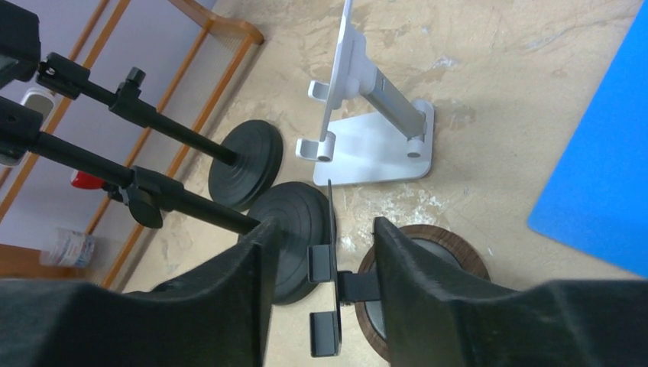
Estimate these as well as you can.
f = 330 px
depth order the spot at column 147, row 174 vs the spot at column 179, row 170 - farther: The spot at column 179, row 170
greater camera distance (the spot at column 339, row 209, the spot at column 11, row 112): The spot at column 339, row 209
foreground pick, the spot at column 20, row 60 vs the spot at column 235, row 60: The spot at column 20, row 60
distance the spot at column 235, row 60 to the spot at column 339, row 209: 295mm
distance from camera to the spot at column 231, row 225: 254mm
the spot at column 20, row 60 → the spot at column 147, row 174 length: 111mm
